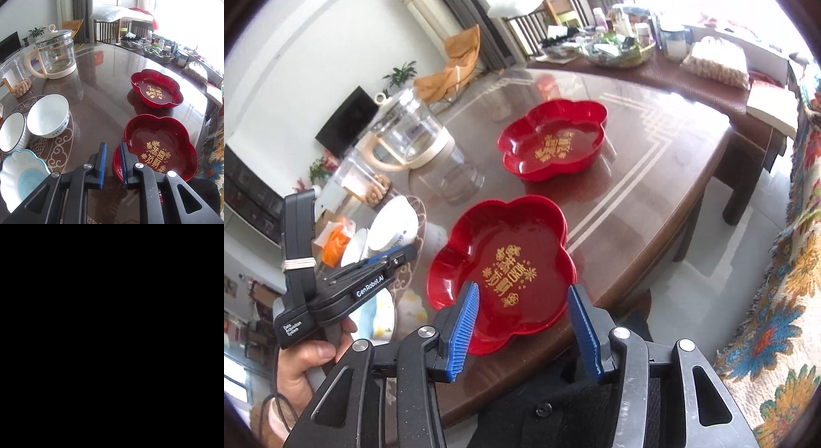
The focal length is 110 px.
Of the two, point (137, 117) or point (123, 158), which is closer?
point (123, 158)

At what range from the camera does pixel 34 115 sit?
21.3 cm

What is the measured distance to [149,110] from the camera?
289mm

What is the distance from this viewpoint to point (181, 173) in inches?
6.45

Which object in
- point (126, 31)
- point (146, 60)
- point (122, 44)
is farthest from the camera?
point (126, 31)

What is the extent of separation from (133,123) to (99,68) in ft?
1.016

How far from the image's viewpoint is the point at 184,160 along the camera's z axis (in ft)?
0.586

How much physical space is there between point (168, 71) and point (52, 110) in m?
0.515

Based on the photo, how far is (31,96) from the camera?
31.8 centimetres

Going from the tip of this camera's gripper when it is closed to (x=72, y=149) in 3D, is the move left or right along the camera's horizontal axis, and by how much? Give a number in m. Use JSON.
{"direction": "left", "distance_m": 0.092}

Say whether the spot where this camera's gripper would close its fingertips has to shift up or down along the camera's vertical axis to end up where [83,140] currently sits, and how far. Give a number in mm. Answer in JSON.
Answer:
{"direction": "down", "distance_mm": 21}

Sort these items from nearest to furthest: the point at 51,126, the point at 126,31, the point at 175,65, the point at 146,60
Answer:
the point at 51,126, the point at 146,60, the point at 175,65, the point at 126,31

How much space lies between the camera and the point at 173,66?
0.629 metres

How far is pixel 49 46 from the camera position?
0.270m

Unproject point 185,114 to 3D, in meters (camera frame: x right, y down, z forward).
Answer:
(0.237, 0.006, 0.285)

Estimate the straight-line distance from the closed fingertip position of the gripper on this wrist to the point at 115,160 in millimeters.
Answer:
50

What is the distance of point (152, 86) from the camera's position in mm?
346

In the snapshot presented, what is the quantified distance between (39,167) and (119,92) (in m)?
0.301

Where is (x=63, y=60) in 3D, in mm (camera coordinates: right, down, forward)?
(-188, -202, 351)

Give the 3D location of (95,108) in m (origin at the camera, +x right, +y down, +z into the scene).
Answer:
(-0.045, -0.011, 0.290)

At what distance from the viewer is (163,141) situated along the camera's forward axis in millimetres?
216

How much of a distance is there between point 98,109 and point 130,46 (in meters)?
0.730

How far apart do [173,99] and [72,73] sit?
39.6cm

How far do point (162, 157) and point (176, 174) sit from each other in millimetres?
157

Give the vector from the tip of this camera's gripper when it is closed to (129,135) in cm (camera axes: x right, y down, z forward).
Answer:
(3.6, 0.7, 9.0)

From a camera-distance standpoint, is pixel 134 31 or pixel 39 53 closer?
pixel 39 53
